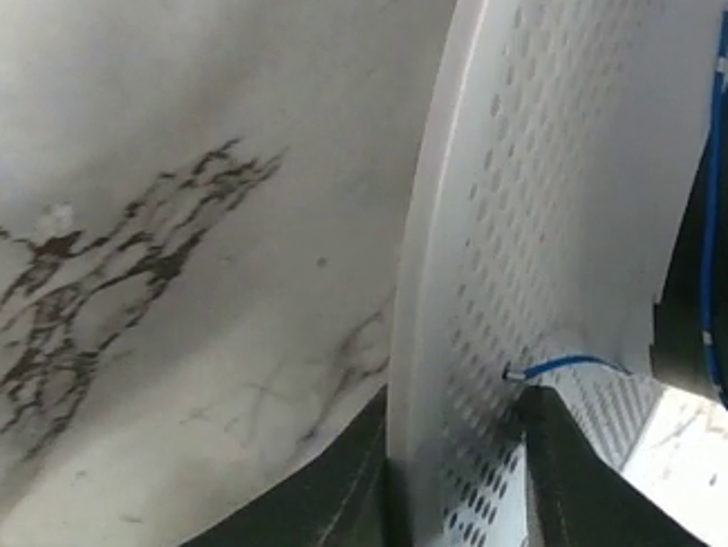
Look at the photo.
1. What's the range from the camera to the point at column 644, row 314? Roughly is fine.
17 cm.
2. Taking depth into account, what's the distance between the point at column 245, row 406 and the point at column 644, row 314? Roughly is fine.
8 cm.
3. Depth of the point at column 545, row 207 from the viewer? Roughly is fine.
14 cm.
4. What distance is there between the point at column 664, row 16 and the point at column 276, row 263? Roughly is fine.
9 cm.
